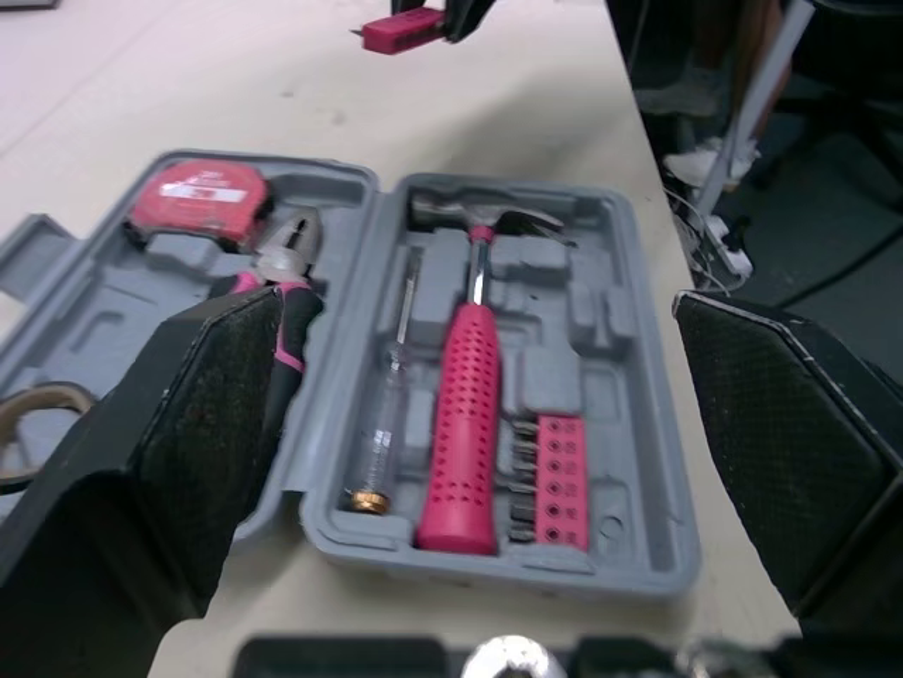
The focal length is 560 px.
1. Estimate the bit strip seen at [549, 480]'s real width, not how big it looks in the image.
2.5 cm
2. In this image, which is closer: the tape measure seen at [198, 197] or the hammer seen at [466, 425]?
the hammer
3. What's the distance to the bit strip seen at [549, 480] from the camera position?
17.6 cm
